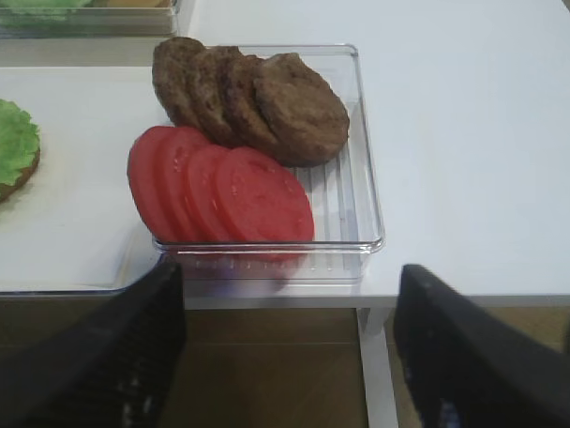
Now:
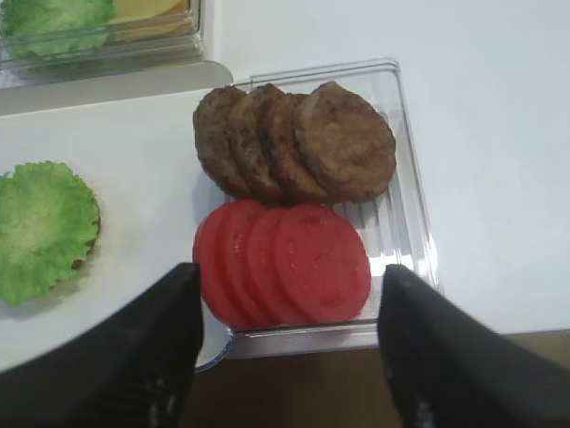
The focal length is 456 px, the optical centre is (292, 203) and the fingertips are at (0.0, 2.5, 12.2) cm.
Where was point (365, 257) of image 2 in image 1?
[310, 214]
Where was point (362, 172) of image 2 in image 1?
[314, 130]
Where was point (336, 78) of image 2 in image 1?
[298, 53]
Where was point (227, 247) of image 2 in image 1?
[167, 158]
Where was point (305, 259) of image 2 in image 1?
[247, 192]
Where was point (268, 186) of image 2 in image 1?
[220, 124]
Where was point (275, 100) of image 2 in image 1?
[237, 58]
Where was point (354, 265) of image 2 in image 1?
[298, 217]
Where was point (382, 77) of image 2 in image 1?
[341, 60]
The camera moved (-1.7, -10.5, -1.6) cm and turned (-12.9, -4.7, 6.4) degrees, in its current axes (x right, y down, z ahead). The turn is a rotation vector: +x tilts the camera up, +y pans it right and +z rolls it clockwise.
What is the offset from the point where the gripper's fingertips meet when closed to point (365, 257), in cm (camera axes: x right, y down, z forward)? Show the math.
Same point in image 1: (310, 214)
Lens distortion: small
Corrected for the turn = (310, 214) rotated by (12.9, 4.7, -6.4) degrees = (344, 106)
Disparity in y = 106 - 257 = -151 px
Pixels from centre = 106 - 203 = -97 px
Depth = (focal length * move down - pixels from centre * move ahead) / disparity = (456 * (-10.5) - (-97) * (-1.6)) / (-151) = (-4788 - 155.2) / (-151) = -4943.2 / (-151) = 32.7 cm
Right of the camera = (x - centre x) * depth / focal length = (365 - 292) * 32.7 / 456 = 5.2 cm
Down from the camera = (y - centre y) * depth / focal length = (257 - 203) * 32.7 / 456 = 3.9 cm
Offset = (right, down, depth) - fingertips = (5.2, 3.9, 32.7) - (0.0, 2.5, 12.2) = (5.2, 1.4, 20.5) cm
Would the fingertips close on that exact spot? no
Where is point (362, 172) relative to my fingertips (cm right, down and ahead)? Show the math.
Same point in image 1: (314, 130)
Lens distortion: small
Corrected for the turn = (314, 130) rotated by (12.9, 4.7, -6.4) degrees = (340, 14)
Disparity in y = 14 - 172 = -158 px
Pixels from centre = 14 - 203 = -189 px
Depth = (focal length * move down - pixels from centre * move ahead) / disparity = (456 * (-10.5) - (-189) * (-1.6)) / (-158) = (-4788 - 302.4) / (-158) = -5090.4 / (-158) = 32.2 cm
Right of the camera = (x - centre x) * depth / focal length = (362 - 292) * 32.2 / 456 = 4.9 cm
Down from the camera = (y - centre y) * depth / focal length = (172 - 203) * 32.2 / 456 = -2.2 cm
Offset = (right, down, depth) - fingertips = (4.9, -2.2, 32.2) - (0.0, 2.5, 12.2) = (4.9, -4.7, 20.0) cm
Would the fingertips close on that exact spot? no
